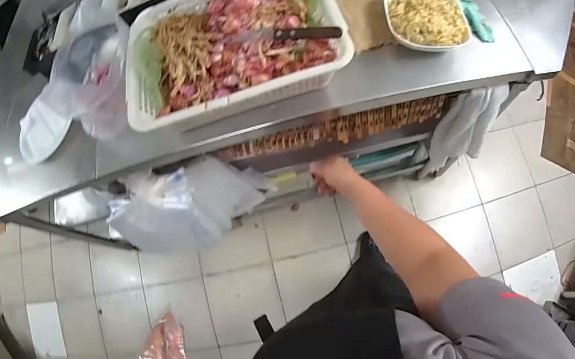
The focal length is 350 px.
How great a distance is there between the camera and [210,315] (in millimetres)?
1264

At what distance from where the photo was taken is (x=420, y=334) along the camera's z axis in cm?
24.8

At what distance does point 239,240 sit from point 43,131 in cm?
87.2

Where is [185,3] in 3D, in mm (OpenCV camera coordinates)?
(-196, -325, 561)

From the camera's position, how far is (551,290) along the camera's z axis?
1014 mm

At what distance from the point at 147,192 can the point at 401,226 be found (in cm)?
50.5

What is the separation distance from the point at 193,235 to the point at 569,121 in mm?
1577

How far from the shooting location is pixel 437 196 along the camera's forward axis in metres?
1.266

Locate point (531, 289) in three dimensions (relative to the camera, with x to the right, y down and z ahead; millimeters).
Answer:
(951, 439, 1058)

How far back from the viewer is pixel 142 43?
1.622 ft

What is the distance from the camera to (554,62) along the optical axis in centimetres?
50.3

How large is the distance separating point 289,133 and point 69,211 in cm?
76.5

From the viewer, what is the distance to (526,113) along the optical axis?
1.205 metres

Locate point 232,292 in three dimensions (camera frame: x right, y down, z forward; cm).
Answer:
(-22.0, 43.7, 127.4)

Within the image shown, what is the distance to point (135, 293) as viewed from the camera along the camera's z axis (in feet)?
4.406

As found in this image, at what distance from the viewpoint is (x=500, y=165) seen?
4.016 feet

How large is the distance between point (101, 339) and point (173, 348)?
1.321m
